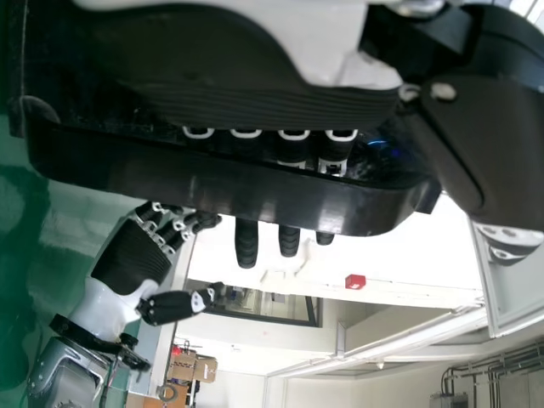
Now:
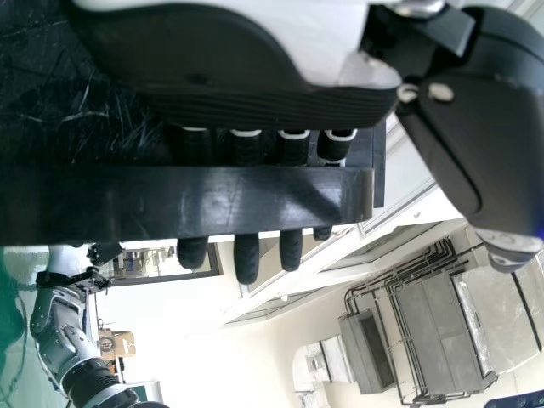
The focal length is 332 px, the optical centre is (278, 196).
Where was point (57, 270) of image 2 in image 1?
[82, 323]
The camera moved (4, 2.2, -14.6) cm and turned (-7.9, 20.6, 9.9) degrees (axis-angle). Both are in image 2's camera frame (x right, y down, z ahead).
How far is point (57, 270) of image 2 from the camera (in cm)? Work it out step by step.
Same point in image 1: (82, 323)
Lens distortion: too large to triangulate
Estimated depth ≈ 33.0 cm
